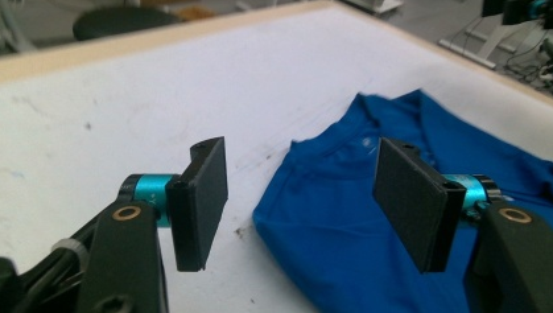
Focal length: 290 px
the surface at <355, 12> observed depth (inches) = 23.1
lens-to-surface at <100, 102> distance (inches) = 10.2
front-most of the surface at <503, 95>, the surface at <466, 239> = surface at <466, 239>
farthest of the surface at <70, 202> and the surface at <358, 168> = surface at <358, 168>
